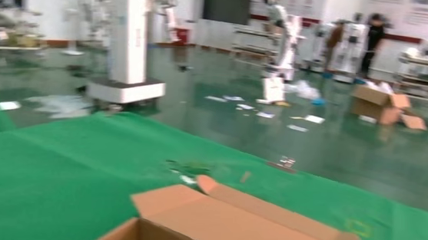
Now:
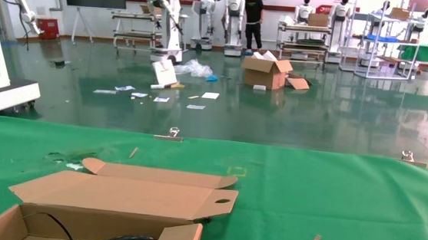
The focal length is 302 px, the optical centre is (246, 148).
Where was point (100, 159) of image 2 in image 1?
[213, 179]
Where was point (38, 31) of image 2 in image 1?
[174, 39]
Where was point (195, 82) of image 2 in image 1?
[300, 103]
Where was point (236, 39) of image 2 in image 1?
[349, 65]
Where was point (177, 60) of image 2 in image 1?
[287, 78]
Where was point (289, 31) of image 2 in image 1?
[411, 64]
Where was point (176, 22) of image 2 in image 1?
[292, 42]
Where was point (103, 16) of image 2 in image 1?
[227, 30]
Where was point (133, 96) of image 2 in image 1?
[239, 107]
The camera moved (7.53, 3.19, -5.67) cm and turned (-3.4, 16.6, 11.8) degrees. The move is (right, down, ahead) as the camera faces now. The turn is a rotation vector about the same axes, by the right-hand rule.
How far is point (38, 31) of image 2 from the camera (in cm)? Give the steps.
Match in image 1: (174, 39)
Lens distortion: small
Corrected for the turn = (174, 39) rotated by (3.4, -16.6, -11.8) degrees = (41, 32)
Disparity in x = 41 - 38 = 3 px, too small to triangulate
Estimated depth ≈ 509.6 cm
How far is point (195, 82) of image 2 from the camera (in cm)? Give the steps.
Match in image 1: (300, 103)
Lens distortion: small
Corrected for the turn = (300, 103) rotated by (3.4, -16.6, -11.8) degrees = (200, 84)
Disparity in x = 200 - 195 = 5 px, too small to triangulate
Estimated depth ≈ 421.0 cm
